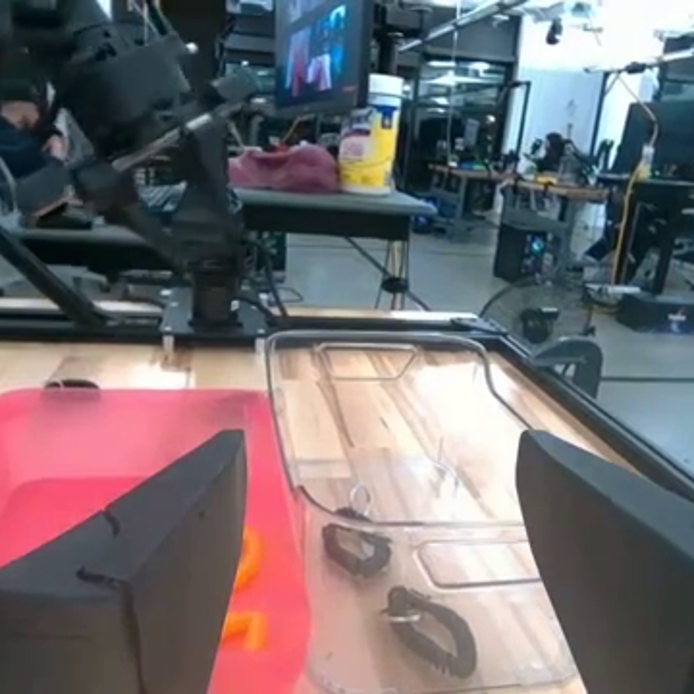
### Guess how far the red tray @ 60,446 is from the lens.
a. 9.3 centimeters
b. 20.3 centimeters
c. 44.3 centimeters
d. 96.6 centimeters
c

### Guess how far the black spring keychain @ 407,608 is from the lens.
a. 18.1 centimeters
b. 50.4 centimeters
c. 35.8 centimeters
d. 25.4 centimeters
c

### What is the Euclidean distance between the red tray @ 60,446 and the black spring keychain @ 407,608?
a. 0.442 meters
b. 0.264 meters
b

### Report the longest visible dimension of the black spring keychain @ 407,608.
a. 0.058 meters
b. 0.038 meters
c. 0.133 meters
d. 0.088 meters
a

